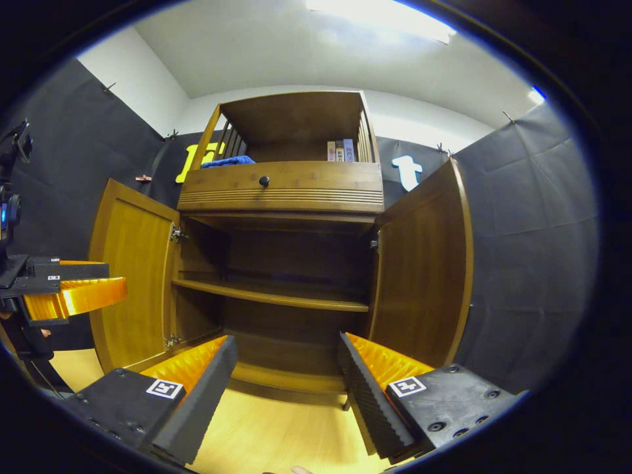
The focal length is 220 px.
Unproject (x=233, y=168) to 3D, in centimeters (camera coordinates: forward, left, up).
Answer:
(53.5, 22.7, 22.1)

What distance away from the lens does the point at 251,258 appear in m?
0.781

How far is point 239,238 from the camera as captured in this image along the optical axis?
2.631 feet

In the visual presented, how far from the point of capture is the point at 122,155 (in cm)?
73.5

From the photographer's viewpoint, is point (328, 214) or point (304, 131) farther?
point (304, 131)

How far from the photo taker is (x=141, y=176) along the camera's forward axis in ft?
3.008

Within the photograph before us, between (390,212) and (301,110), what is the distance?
680 millimetres

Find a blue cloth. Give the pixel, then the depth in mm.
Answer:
(228,161), 591 mm

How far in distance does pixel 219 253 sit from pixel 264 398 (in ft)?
1.999

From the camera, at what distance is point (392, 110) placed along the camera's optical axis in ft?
5.048

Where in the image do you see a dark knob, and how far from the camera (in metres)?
(263, 180), 0.491 metres

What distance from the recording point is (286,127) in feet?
2.788

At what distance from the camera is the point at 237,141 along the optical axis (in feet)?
2.998

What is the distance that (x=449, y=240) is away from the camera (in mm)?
192

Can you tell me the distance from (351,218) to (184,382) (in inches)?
17.76

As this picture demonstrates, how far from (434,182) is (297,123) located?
0.809 metres

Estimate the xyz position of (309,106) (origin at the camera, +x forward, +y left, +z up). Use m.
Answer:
(0.716, 0.006, 0.604)

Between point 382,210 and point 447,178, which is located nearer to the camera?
point 447,178

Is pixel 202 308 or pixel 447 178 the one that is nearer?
pixel 447 178
